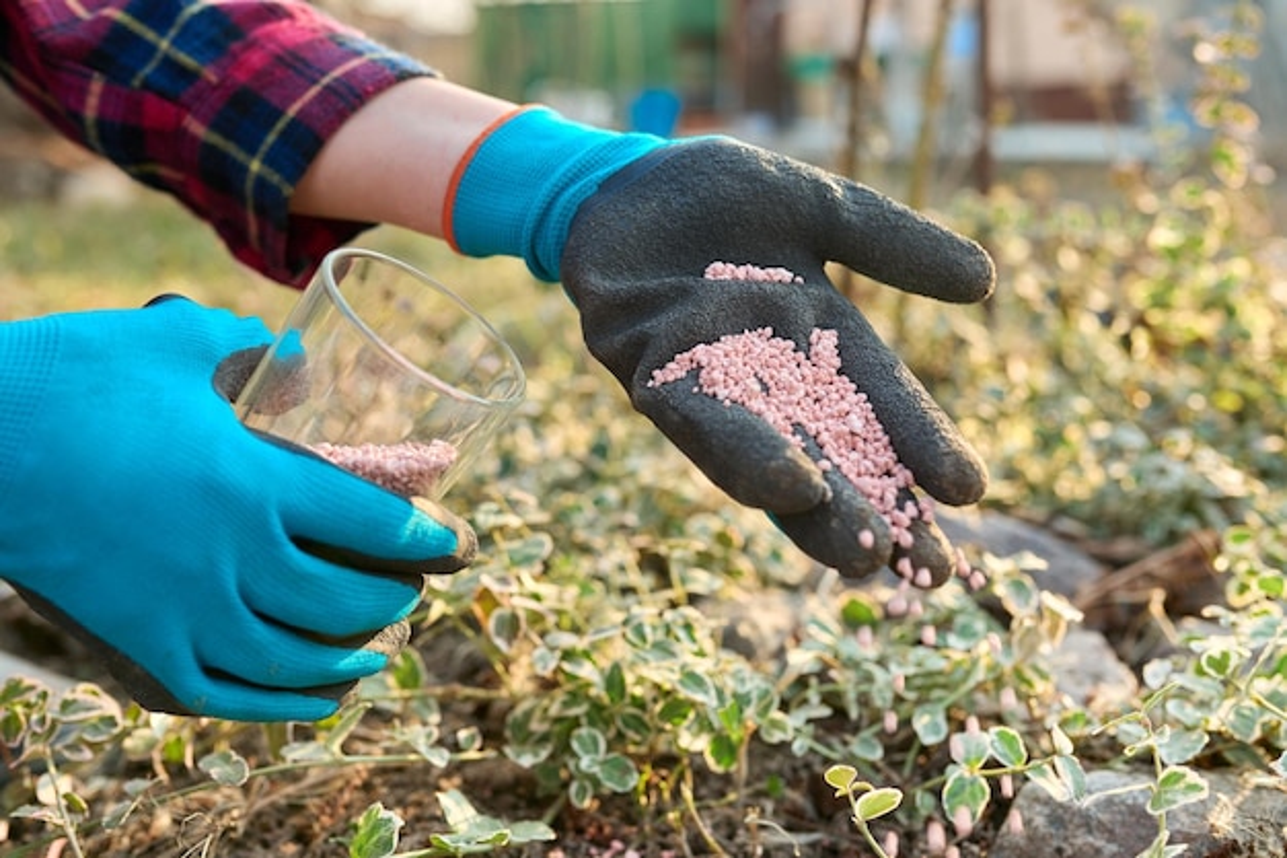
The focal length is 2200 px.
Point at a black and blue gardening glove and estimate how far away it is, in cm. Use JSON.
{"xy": [675, 307], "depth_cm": 71.5}
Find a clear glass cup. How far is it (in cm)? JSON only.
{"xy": [385, 375], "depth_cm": 64.3}
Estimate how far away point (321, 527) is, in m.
0.641
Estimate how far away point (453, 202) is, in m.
0.818
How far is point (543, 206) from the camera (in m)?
0.779
